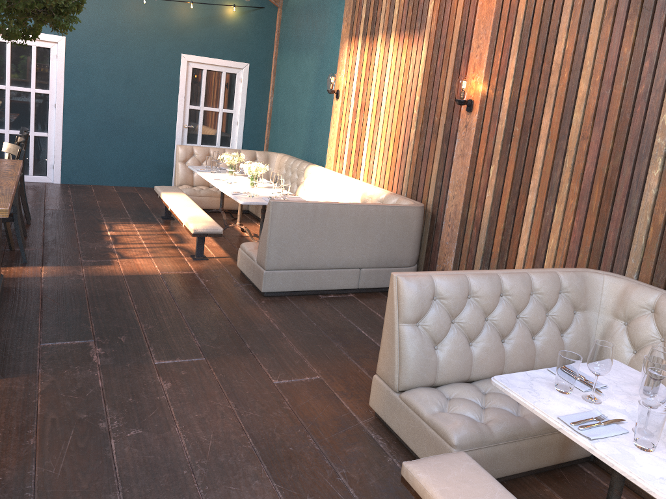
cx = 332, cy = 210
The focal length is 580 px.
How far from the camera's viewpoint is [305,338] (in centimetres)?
424

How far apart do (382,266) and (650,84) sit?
8.90ft

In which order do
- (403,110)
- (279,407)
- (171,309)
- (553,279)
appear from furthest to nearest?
1. (403,110)
2. (171,309)
3. (553,279)
4. (279,407)

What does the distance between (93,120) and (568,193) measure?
7.29 meters

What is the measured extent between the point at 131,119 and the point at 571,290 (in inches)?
297

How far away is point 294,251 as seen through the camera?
5012 millimetres

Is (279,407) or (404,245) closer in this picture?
(279,407)

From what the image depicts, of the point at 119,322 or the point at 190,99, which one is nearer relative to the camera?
the point at 119,322

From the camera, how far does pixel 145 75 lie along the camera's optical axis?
29.9ft

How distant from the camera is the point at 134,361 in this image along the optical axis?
358cm

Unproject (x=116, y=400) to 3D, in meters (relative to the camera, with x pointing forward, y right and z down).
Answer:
(3.13, -1.18, 1.03)

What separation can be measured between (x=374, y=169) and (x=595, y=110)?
3.02 metres

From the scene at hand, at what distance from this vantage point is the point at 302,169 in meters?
8.11

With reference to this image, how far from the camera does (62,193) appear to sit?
8236 millimetres

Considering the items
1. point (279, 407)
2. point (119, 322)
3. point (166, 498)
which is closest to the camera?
point (166, 498)

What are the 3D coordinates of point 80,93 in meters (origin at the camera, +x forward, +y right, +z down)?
(8.76, -3.84, -1.79)

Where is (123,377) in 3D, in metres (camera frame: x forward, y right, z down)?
(3.38, -1.23, 0.98)

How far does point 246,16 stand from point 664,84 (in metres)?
7.37

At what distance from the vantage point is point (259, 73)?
32.4 ft

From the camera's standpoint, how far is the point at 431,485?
2.12m

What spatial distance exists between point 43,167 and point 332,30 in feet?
16.0

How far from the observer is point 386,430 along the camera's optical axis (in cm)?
316

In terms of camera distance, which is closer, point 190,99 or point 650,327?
point 650,327
